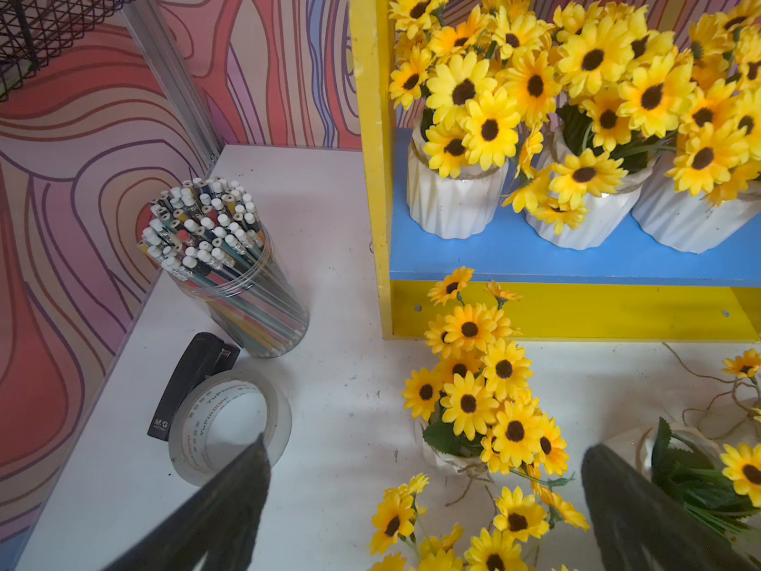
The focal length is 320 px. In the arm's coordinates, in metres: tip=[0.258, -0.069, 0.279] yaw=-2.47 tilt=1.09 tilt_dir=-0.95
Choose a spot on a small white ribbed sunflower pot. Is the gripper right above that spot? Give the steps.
Small white ribbed sunflower pot: pixel (469, 401)
Going straight down, the gripper lands at: (401, 497)
Error right in the image ≈ 0.041 m
Error up in the image ≈ 0.048 m
Image right, in the arm's axes = (cos(yaw), sin(yaw)) = (cos(-2.47), sin(-2.47)) = (-0.783, -0.622)
Image up, in the arm's axes = (-sin(yaw), cos(yaw)) = (0.622, -0.783)
Move = error right × image right + error up × image up = 0.041 × (-0.783, -0.622) + 0.048 × (0.622, -0.783) = (-0.002, -0.063) m
Goal = tip + move = (0.258, -0.069) + (-0.002, -0.063) = (0.256, -0.132) m
Length of the move = √((-0.002)² + (-0.063)²) = 0.063 m
Lined up (within 0.02 m)? 0.063 ≥ 0.02, so no
